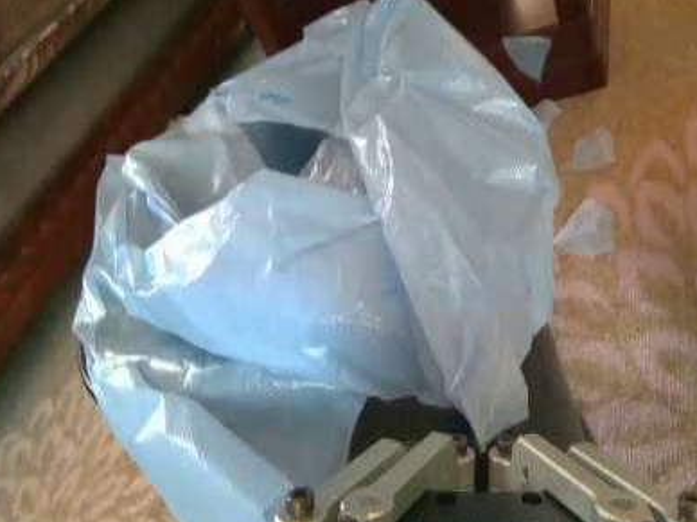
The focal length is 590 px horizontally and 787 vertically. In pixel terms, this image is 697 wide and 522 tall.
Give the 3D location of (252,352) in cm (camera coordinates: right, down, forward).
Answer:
(-3.3, 2.4, 21.8)

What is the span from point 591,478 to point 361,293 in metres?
0.090

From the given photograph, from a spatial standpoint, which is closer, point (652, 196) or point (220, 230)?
point (220, 230)

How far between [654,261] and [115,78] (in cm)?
90.8

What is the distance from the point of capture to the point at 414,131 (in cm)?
20.3

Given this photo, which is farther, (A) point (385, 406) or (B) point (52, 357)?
(B) point (52, 357)

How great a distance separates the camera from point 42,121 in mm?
948

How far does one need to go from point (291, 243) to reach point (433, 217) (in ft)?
0.170

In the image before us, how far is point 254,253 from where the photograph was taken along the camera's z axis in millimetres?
214

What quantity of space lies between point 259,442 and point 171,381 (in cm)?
4.0

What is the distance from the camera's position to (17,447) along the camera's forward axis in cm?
86.4

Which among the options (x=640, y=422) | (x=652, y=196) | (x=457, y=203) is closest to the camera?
(x=457, y=203)

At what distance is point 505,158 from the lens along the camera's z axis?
0.673ft

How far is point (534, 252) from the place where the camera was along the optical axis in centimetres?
19.8

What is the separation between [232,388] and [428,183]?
0.302 feet

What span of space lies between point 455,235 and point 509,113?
50 mm

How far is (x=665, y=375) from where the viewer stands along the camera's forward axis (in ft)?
1.392

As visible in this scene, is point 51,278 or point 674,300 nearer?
point 674,300

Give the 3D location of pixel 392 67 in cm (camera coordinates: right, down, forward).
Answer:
(1.7, -5.5, 22.0)

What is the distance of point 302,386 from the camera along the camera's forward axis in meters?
0.217

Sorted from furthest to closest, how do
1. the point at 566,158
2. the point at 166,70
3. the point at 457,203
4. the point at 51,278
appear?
the point at 166,70, the point at 51,278, the point at 566,158, the point at 457,203

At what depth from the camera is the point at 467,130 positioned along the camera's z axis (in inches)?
8.12

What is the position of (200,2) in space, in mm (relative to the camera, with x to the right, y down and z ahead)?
(-296, -398, 1245)
